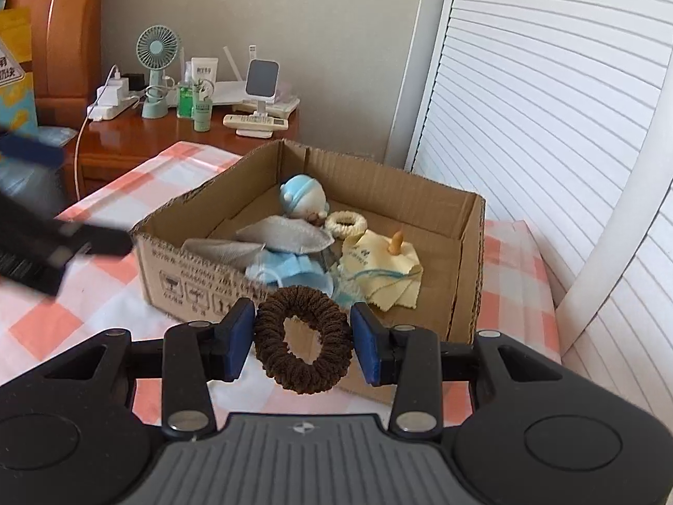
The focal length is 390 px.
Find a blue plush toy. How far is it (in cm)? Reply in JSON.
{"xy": [303, 199], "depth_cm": 39.6}
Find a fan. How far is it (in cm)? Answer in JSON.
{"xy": [159, 44], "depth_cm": 75.3}
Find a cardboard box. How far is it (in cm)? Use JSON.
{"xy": [438, 218], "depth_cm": 43.0}
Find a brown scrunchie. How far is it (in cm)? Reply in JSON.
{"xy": [303, 302], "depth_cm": 14.7}
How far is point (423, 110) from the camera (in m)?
0.974
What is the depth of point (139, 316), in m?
0.301
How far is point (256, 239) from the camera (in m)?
0.350
